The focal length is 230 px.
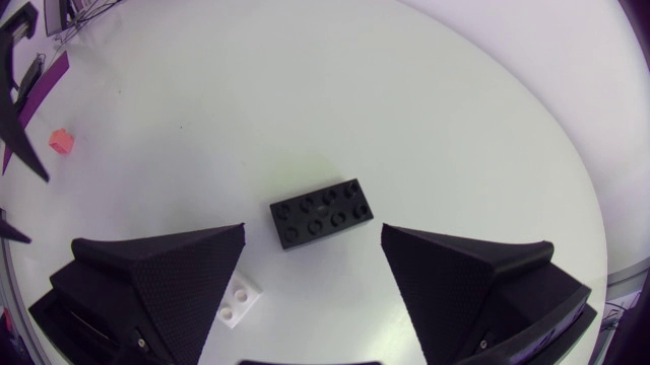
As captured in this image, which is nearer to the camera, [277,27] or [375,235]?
[375,235]

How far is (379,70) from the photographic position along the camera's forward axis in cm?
24.1

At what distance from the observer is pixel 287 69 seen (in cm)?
22.9

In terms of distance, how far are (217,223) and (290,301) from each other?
7.7 cm

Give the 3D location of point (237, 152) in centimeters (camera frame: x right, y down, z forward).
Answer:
(-6.5, -1.5, 18.3)

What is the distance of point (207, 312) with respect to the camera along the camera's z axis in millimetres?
71

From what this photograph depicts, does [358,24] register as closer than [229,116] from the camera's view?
No

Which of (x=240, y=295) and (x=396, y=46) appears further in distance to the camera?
(x=396, y=46)

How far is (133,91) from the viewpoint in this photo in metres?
0.208

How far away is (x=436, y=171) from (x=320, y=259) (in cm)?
12.7

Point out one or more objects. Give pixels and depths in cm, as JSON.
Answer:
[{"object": "black brick", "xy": [322, 214], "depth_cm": 15.1}]

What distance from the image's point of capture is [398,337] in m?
0.130

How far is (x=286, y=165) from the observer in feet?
0.595

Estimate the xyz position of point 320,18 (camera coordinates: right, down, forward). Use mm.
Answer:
(6, -221, 284)

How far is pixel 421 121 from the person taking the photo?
8.41 inches

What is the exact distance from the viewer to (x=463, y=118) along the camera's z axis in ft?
0.734

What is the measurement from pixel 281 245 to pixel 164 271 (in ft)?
0.310

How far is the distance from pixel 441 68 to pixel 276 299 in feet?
1.068
